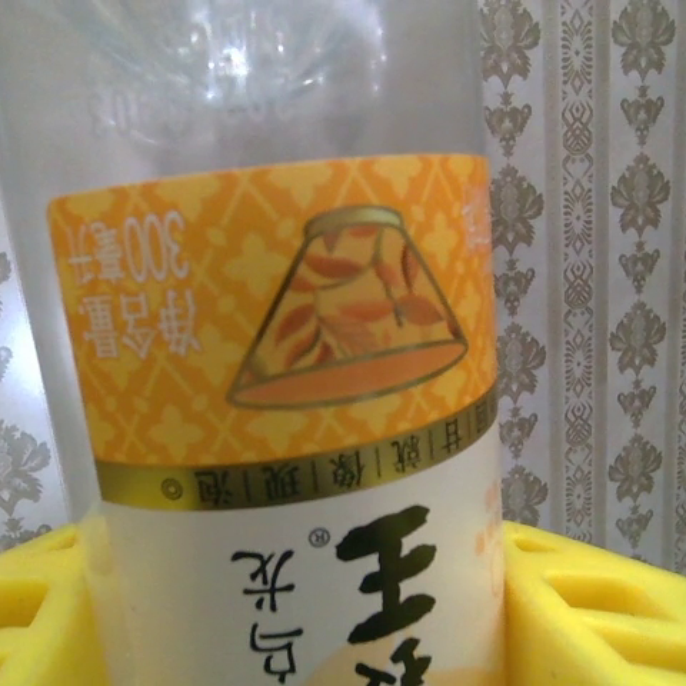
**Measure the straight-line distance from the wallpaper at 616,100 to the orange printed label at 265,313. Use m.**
0.556

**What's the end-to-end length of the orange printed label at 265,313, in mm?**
44

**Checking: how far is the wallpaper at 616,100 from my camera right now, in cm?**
48.0

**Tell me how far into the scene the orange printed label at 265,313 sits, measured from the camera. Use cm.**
4.9

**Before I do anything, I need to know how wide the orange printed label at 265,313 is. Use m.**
0.025

